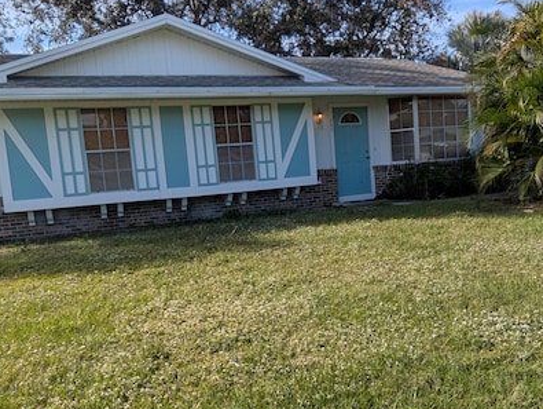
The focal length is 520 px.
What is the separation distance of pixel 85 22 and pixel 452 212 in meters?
17.7

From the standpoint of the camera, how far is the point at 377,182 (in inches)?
482

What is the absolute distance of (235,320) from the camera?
162 inches

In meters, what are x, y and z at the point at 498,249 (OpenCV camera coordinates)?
(2.66, 0.53, 5.97)

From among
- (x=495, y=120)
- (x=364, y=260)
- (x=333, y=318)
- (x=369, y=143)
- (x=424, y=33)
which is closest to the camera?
(x=333, y=318)

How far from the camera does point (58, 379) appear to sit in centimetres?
325

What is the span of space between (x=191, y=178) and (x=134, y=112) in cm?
155

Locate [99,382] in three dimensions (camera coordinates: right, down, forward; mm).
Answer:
(-1027, 1067, 3177)

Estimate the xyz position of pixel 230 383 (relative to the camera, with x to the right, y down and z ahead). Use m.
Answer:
(-0.24, 1.05, 3.06)

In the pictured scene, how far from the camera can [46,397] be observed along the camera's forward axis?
3.04 meters

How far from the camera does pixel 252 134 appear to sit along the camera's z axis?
34.7 ft

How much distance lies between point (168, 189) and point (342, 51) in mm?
16199

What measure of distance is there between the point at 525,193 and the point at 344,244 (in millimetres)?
4364

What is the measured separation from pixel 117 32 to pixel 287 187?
170 inches

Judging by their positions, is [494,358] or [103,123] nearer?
[494,358]

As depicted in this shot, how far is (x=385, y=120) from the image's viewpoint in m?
12.3

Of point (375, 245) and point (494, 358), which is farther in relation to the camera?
point (375, 245)

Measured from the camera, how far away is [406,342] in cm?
345

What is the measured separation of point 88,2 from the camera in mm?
20927

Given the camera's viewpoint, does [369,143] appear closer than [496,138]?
No

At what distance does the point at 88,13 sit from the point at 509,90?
1739 centimetres

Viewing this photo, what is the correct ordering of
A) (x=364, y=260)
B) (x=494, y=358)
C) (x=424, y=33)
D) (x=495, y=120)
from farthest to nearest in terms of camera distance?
(x=424, y=33) → (x=495, y=120) → (x=364, y=260) → (x=494, y=358)

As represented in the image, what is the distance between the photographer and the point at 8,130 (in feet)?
29.2
